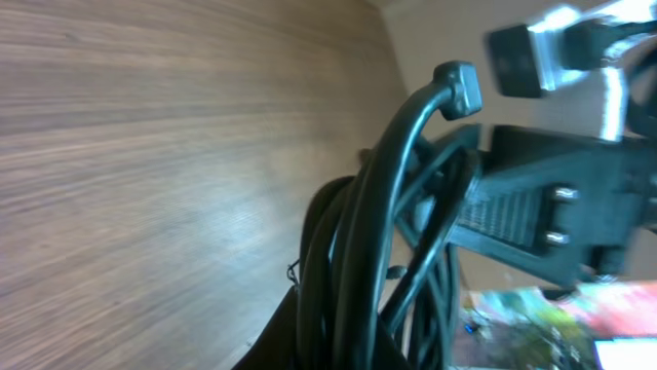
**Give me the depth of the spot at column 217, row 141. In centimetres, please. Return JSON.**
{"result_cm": 36.1}

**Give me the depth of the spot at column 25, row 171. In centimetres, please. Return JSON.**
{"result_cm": 22.8}

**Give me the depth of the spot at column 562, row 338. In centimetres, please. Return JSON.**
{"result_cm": 212.7}

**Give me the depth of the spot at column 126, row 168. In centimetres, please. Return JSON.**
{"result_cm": 28.1}

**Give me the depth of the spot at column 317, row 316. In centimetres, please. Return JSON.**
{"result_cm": 7.0}

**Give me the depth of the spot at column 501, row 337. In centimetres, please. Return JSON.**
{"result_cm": 235.9}

